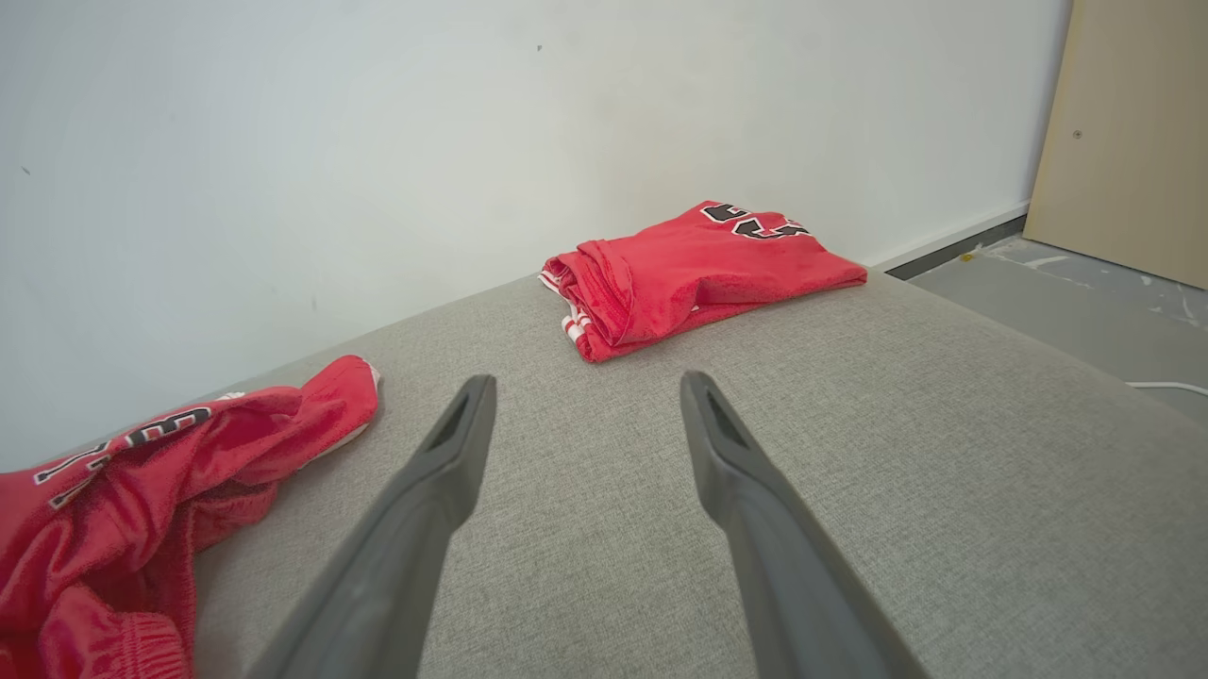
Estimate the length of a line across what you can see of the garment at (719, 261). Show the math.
Actual size ≈ 19.5 cm
Endpoints: (570, 306), (810, 234)
Size in the image = √((810 - 570)² + (306 - 234)²) = 251 px
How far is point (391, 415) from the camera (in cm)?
30.2
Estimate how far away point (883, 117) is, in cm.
72.1
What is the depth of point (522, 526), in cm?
21.3
